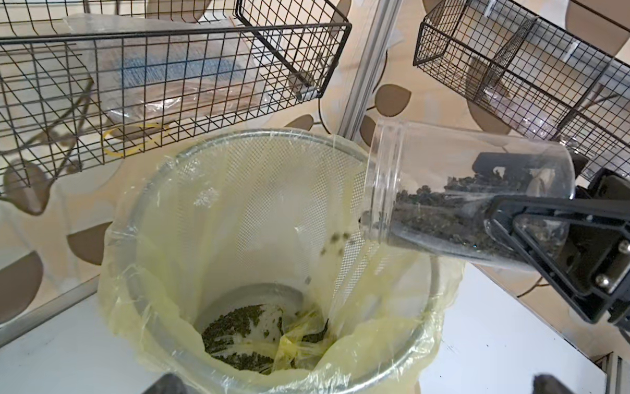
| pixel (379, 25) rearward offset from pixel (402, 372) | 17.4 inches |
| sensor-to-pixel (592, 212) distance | 6.7 inches |
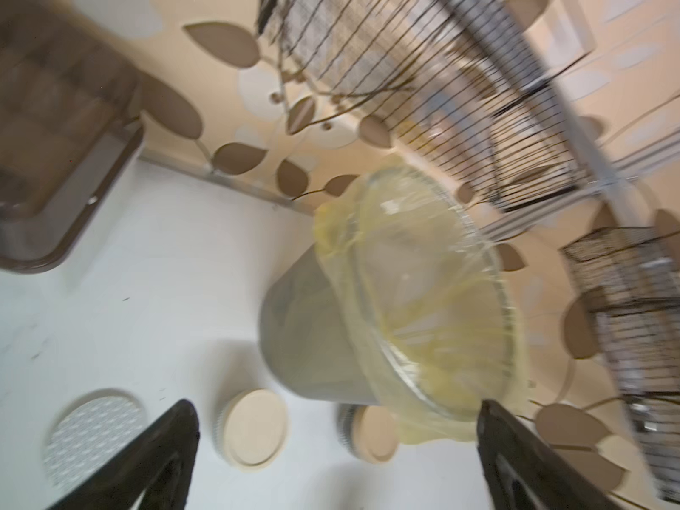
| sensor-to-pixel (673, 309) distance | 19.0 inches |
